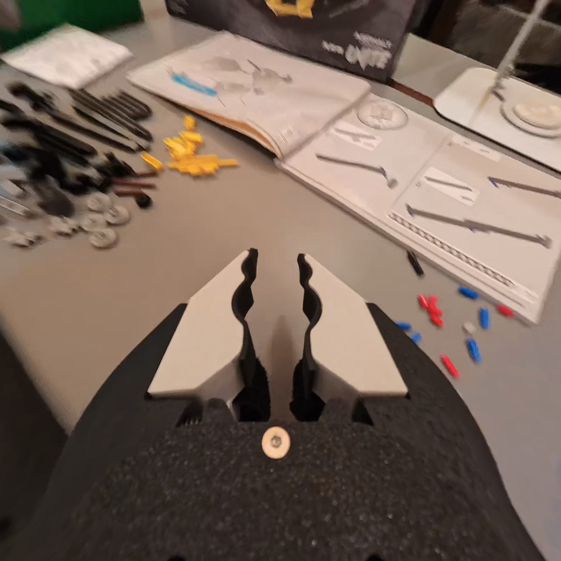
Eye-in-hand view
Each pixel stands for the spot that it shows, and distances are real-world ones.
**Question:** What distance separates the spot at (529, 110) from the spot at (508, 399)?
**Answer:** 371 millimetres

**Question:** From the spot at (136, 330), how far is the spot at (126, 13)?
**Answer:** 509 millimetres

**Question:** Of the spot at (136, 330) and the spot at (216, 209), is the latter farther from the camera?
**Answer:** yes

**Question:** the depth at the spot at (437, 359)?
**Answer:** 175 millimetres

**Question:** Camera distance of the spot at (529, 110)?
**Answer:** 305 millimetres

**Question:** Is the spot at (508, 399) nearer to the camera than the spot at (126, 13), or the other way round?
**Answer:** the spot at (508, 399)

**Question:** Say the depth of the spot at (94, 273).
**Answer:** 190 millimetres

